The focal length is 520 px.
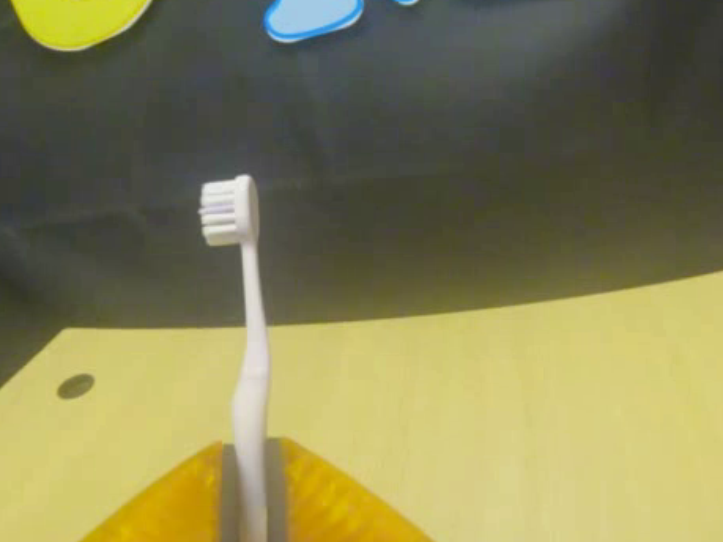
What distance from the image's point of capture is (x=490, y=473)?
0.325 meters

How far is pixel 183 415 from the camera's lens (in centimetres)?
43.5

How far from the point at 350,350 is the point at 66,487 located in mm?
310

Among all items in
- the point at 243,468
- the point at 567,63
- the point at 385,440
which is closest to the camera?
the point at 243,468

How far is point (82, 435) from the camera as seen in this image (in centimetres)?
41.2

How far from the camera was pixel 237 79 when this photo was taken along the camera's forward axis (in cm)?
54.4

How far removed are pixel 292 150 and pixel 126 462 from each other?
1.380ft

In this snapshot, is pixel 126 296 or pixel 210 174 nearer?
pixel 210 174

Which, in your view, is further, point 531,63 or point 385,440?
point 531,63

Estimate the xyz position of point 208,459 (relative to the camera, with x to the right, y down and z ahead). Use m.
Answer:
(-0.040, 0.061, 0.128)

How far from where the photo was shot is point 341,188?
0.580m

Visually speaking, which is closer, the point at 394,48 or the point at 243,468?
the point at 243,468

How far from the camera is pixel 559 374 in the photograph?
0.409 meters

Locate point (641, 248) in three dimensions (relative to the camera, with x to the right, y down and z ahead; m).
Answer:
(0.318, -0.021, 0.506)

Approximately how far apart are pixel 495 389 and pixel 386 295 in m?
0.259

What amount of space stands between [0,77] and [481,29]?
27.13 inches

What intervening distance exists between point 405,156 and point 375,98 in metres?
0.078

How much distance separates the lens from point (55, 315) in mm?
750

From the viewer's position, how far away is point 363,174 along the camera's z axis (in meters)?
0.562

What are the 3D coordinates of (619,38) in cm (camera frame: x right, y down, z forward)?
(26.5, -23.9, 39.7)

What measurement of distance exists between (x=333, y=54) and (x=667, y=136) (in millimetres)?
369

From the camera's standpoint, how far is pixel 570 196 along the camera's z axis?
0.502 meters

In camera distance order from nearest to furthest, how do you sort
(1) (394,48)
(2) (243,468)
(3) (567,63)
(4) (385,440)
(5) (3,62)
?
1. (2) (243,468)
2. (4) (385,440)
3. (3) (567,63)
4. (1) (394,48)
5. (5) (3,62)
